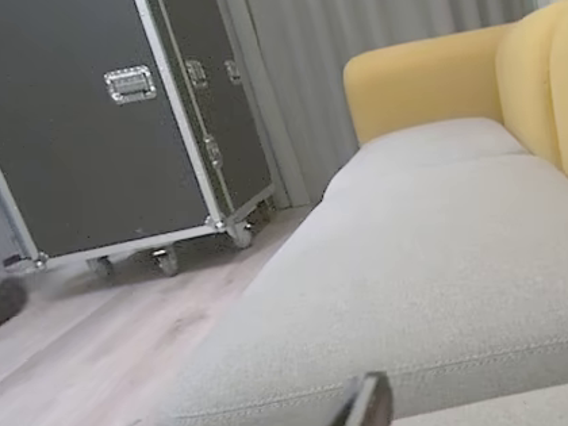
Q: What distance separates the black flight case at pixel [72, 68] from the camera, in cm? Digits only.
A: 273
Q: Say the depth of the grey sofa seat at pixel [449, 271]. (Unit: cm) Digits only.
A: 73
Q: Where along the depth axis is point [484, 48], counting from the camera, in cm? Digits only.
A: 262
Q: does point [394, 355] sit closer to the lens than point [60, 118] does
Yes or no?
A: yes
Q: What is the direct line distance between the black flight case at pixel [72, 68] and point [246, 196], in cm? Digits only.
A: 77
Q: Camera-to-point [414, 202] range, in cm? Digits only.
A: 116
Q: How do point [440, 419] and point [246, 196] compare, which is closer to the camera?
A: point [440, 419]
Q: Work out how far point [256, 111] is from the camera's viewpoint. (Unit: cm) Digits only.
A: 363
